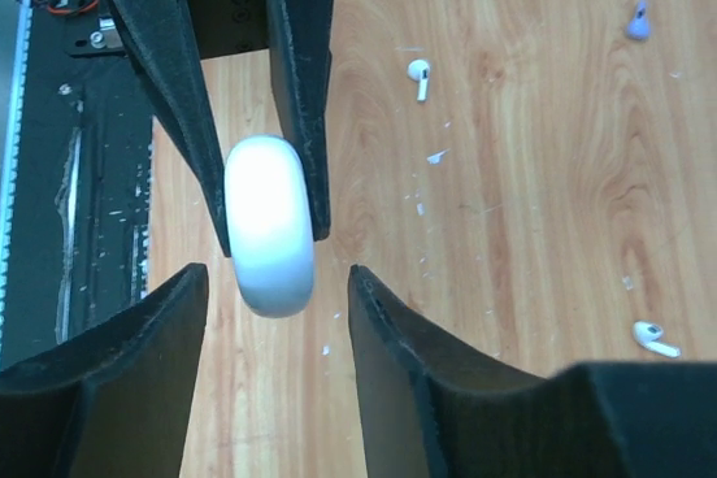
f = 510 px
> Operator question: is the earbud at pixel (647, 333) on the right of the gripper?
yep
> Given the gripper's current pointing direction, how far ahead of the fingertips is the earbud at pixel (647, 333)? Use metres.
0.076 m
